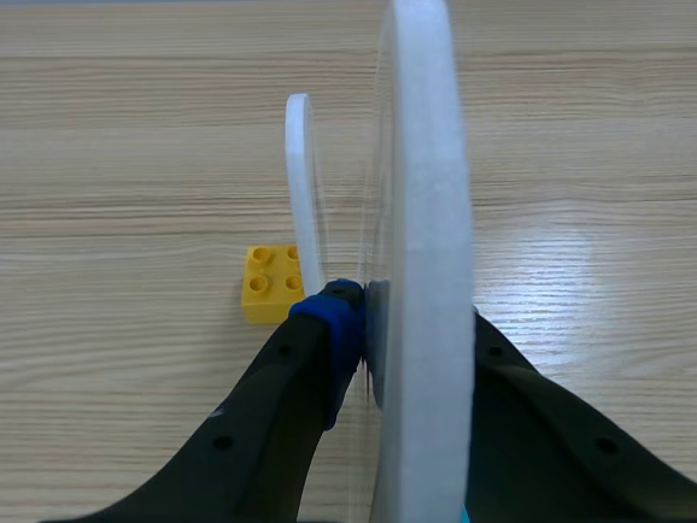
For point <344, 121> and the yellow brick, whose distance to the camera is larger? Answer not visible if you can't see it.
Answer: point <344, 121>
